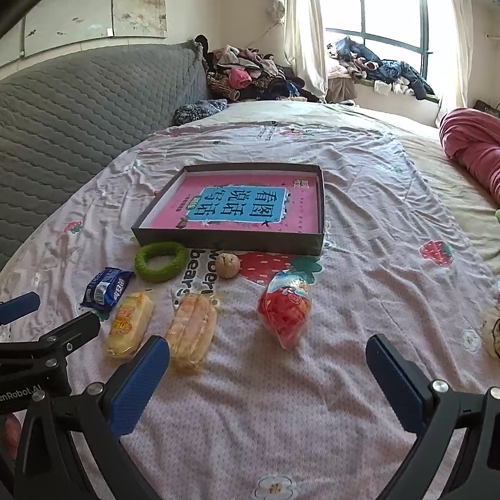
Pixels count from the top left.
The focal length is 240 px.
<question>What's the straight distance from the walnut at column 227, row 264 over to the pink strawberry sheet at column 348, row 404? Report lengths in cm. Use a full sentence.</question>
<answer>The vector from the walnut at column 227, row 264 to the pink strawberry sheet at column 348, row 404 has a length of 20.7 centimetres.</answer>
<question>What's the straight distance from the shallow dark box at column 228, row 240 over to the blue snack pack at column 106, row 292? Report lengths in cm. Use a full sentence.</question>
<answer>The vector from the shallow dark box at column 228, row 240 to the blue snack pack at column 106, row 292 has a length of 18.7 centimetres.</answer>
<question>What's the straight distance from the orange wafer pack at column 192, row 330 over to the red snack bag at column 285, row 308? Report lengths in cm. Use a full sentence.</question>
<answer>The vector from the orange wafer pack at column 192, row 330 to the red snack bag at column 285, row 308 has a length of 9.3 centimetres.</answer>
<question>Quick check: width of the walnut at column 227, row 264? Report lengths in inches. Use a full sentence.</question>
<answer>The real width of the walnut at column 227, row 264 is roughly 1.3 inches.</answer>
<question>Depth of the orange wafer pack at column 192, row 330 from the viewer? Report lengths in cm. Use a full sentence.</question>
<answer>The orange wafer pack at column 192, row 330 lies at roughly 21.4 centimetres from the camera.</answer>
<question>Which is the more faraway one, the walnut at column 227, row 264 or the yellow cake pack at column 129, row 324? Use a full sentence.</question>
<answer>Of the walnut at column 227, row 264 and the yellow cake pack at column 129, row 324, the one farther from the camera is the walnut.</answer>
